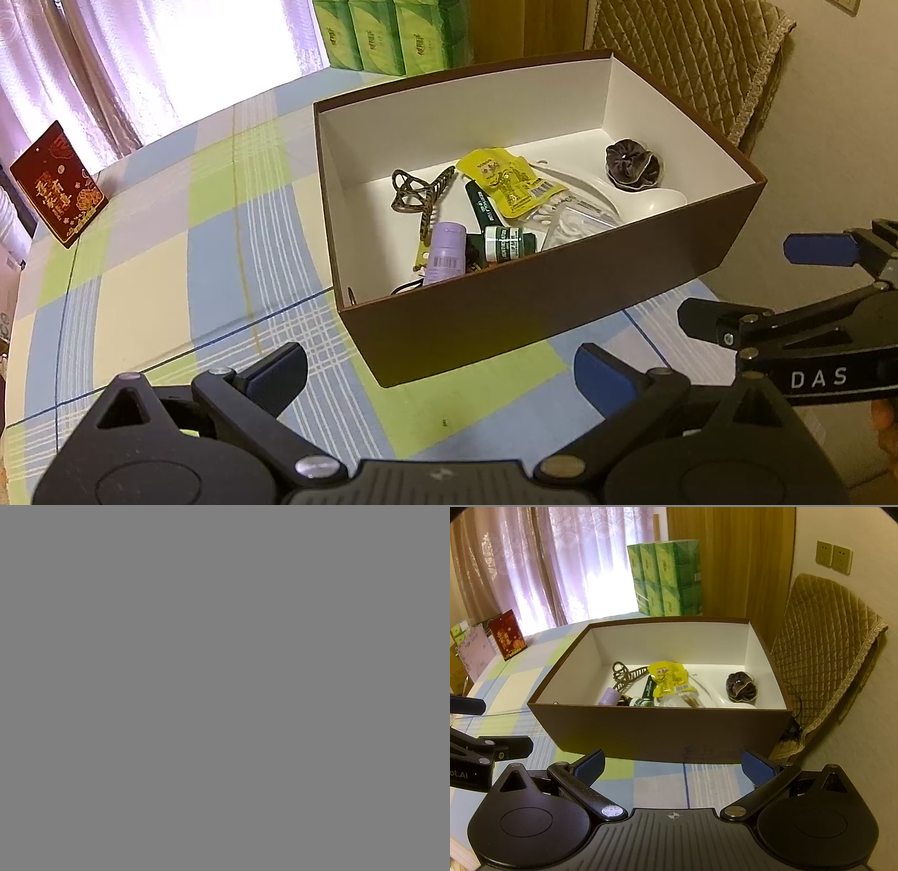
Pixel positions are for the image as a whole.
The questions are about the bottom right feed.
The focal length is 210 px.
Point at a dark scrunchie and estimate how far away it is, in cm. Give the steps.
Location: (740, 686)
Opposite edges: (725, 687), (756, 687)
Apparent size = 756 - 725 = 31 px
True size ≈ 5.5 cm
Depth = focal length · true size / apparent size = 210 · 5.5 / 31 = 37.3 cm
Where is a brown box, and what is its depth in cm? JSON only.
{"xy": [663, 731], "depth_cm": 24.8}
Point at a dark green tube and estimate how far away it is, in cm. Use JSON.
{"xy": [649, 686], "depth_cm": 40.8}
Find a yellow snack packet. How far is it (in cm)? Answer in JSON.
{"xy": [669, 679], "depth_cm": 40.9}
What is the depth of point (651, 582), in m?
0.572
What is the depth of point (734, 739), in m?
0.246
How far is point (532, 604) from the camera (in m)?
1.285
